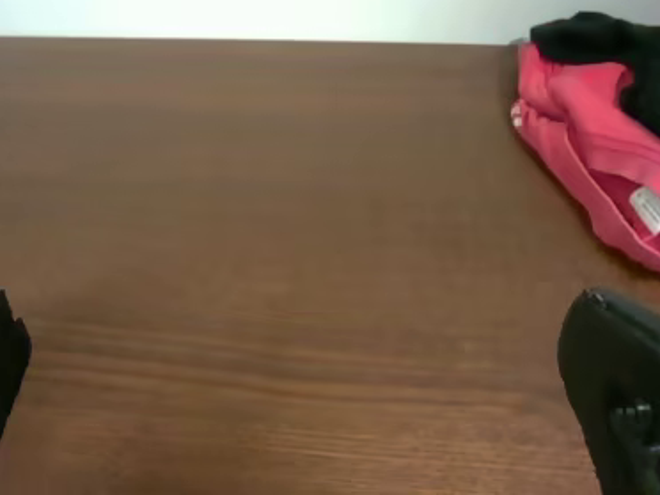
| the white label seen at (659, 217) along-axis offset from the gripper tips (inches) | 8 |
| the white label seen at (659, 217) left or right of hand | right |
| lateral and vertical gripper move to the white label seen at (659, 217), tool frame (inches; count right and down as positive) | +8, +3 |
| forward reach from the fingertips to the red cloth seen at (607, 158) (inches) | 11 |
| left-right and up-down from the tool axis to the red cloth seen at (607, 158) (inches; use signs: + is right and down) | +8, +3 |
